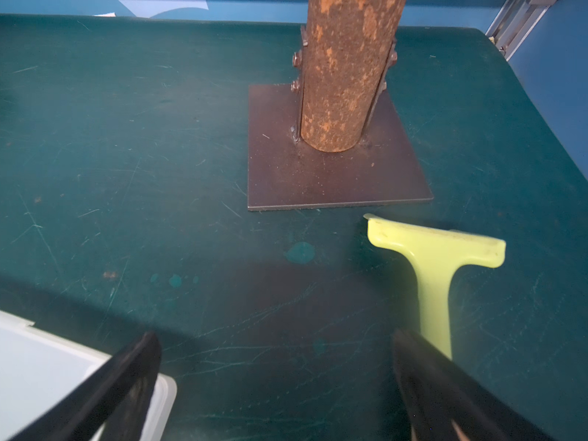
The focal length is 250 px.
**Question:** Say the depth of the spot at (166, 287). Measure in mm. A rough figure will do.
**Answer:** 158

**Question:** Determine the distance from the spot at (275, 380) to the spot at (448, 196). Measure in mm. A rough figure will do.
**Answer:** 187

**Question:** Depth-wise, how much farther is the spot at (451, 156) than the spot at (236, 245)? Measure in mm. A rough figure will do.
**Answer:** 62

**Question:** dist the spot at (451, 156) to the spot at (535, 358)? Measure in mm. A rough figure will do.
**Answer:** 151

